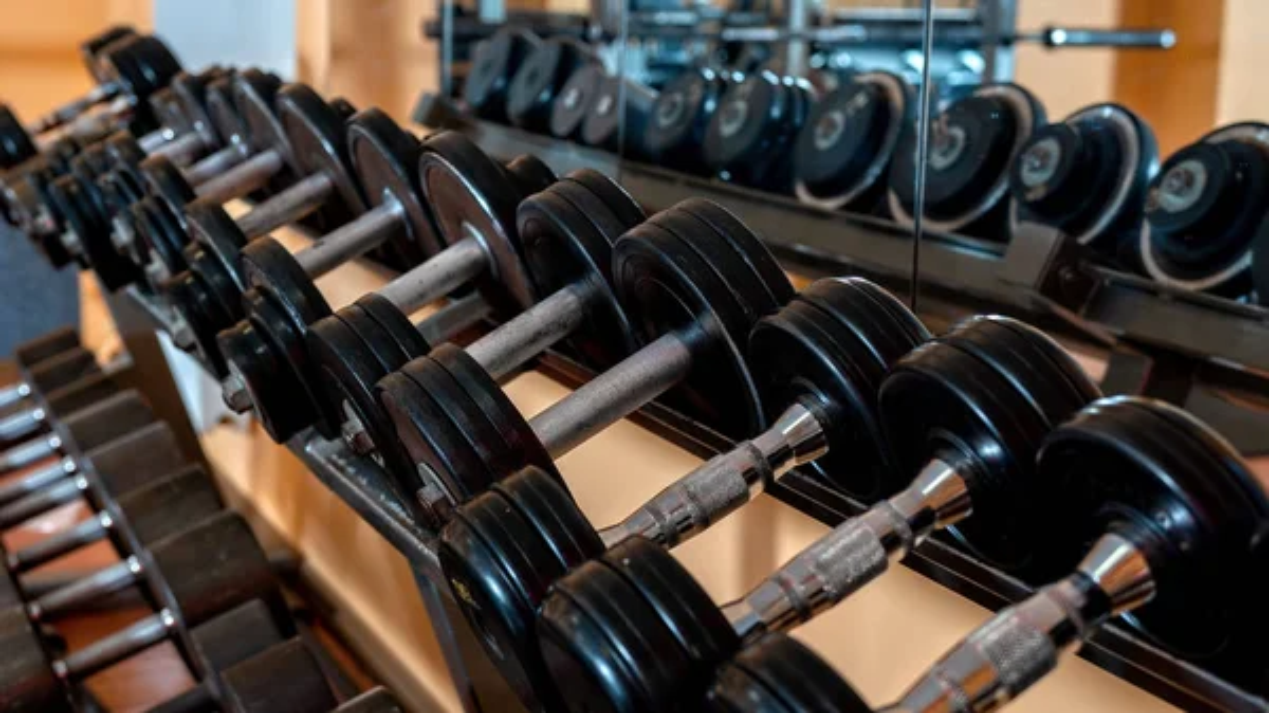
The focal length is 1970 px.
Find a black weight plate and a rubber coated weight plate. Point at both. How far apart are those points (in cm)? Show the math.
Black weight plate: pixel (1160, 504), depth ~ 111.2 cm
Rubber coated weight plate: pixel (967, 441), depth ~ 122.2 cm
Offset in the image plane ~ 9.5 cm
Depth offset = 122.2 - 111.2 = 11.0 cm
Distance = sqrt(offset in the image plane**2 + depth offset**2) = sqrt(9.5**2 + 11.0**2) = 14.5 cm
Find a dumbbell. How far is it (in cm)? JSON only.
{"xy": [677, 360], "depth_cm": 150.1}
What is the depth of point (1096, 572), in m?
1.15
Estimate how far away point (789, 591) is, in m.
1.23
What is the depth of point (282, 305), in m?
1.71
